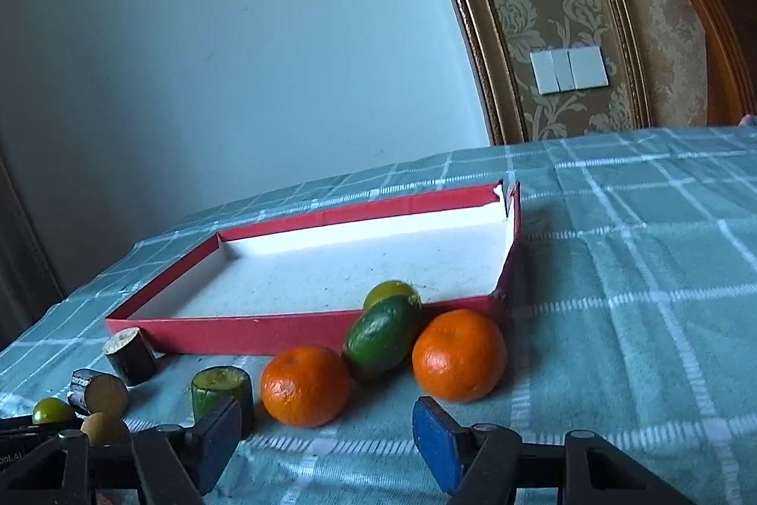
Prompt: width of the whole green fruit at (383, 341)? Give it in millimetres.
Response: Maybe 32 mm.

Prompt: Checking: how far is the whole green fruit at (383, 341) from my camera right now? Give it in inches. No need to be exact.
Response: 8 in, roughly.

